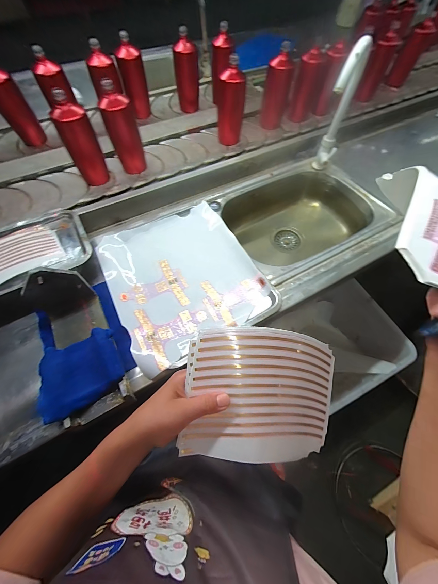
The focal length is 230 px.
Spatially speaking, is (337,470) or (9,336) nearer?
(9,336)

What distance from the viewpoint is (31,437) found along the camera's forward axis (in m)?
0.389

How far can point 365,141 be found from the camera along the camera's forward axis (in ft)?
3.026

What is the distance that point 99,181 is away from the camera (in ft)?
2.211

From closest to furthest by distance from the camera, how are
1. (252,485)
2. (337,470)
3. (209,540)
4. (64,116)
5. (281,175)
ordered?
1. (209,540)
2. (252,485)
3. (64,116)
4. (281,175)
5. (337,470)

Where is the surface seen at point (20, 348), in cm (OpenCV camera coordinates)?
(-39.5, 11.3, 46.6)

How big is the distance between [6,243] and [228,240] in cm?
51.8

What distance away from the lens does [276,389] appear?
0.339 meters

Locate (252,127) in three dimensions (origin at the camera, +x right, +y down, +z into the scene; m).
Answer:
(0.116, -0.581, 0.825)

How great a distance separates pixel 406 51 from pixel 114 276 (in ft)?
4.640

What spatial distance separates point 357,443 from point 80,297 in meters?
1.143

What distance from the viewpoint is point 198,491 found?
296mm

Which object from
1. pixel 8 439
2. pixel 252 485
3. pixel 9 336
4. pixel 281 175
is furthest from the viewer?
pixel 281 175

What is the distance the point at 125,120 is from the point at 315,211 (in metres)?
0.628

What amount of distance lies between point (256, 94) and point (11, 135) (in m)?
0.943

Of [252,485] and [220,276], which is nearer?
[252,485]

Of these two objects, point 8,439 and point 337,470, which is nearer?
point 8,439

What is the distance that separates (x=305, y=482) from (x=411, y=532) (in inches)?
33.61

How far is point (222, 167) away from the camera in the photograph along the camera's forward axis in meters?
0.708

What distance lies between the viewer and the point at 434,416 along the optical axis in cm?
25.5

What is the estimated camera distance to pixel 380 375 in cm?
84.1

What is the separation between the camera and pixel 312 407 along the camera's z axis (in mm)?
354

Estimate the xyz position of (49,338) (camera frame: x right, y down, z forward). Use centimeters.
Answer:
(-34.0, 9.3, 46.8)
